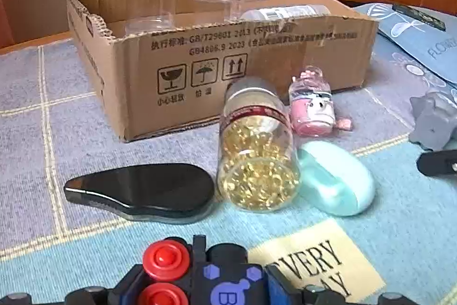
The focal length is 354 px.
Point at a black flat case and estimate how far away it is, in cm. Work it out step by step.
Position in the image: (144, 191)
Edge pixels: (64, 193), (215, 193)
Apparent size = 215 − 64 = 151 px
True size ≈ 8.7 cm
Distance = focal length × true size ÷ apparent size = 354 × 8.7 ÷ 151 = 20.4 cm
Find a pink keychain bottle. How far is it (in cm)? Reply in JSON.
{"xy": [310, 104], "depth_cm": 24.2}
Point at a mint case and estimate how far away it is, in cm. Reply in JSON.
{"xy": [336, 179], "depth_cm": 19.5}
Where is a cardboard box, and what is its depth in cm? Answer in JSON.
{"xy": [210, 56], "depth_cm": 22.3}
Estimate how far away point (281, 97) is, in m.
0.280
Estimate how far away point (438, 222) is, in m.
0.203
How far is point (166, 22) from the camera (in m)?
0.348
